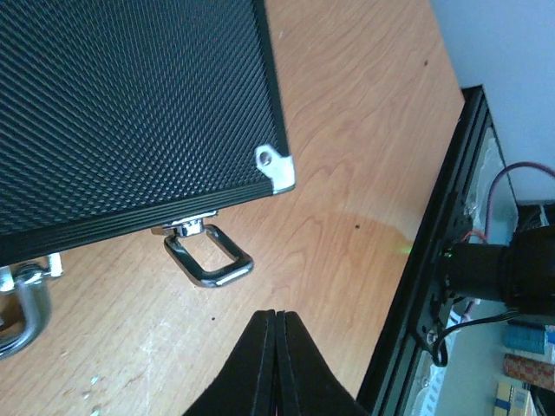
Input: Work out how far the surface at 140,368 is from the camera's viewpoint. In centimetres, please.
Output: 16.7
Input: How far away from the viewer does the surface at 133,79 sit in centimetres?
Output: 10.7
Input: In the actual world, the silver corner plate at 276,169 is how far from the surface at 98,73 in centimetres?
Output: 7.3
